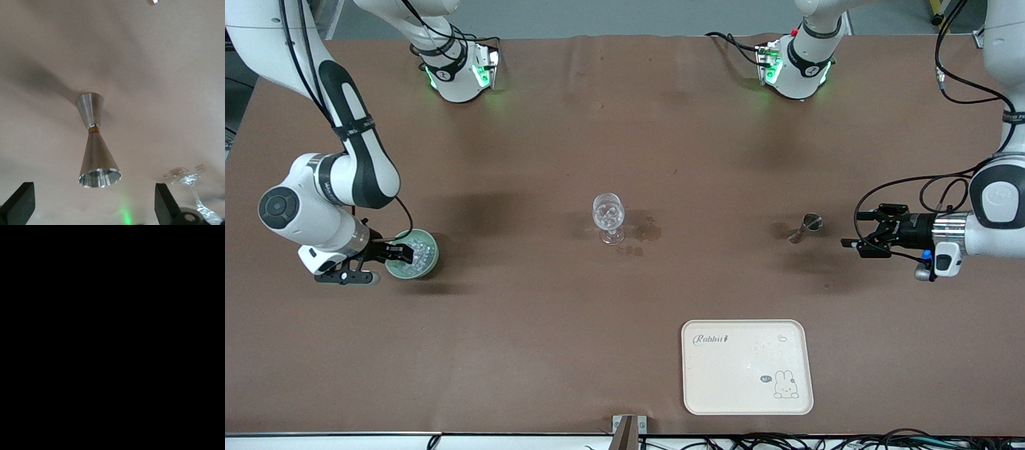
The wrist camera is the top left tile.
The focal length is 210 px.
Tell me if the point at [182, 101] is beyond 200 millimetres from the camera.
yes

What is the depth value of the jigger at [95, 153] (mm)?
221 millimetres

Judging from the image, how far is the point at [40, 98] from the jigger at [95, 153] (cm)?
11 centimetres

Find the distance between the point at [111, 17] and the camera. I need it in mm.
205 millimetres

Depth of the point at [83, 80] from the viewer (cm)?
26 centimetres

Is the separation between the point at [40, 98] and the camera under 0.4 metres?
yes

